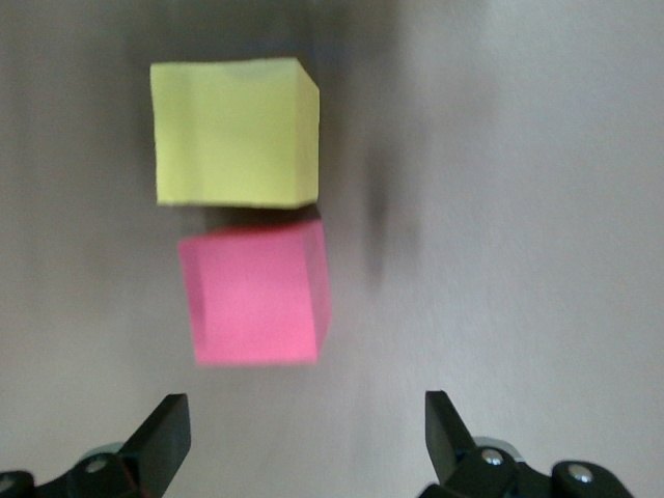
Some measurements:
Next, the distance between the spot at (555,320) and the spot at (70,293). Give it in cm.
~29.9 centimeters
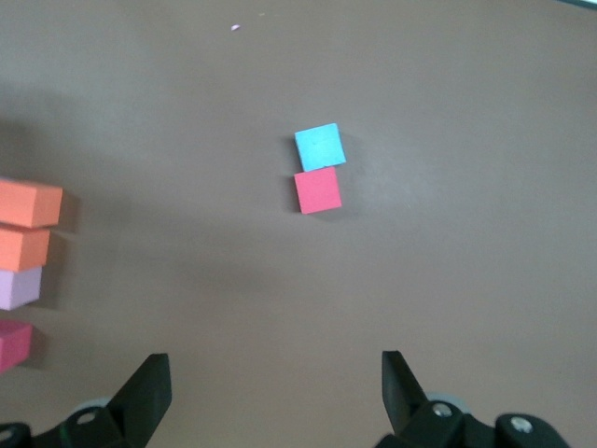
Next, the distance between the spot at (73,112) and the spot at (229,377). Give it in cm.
~50.7 centimeters
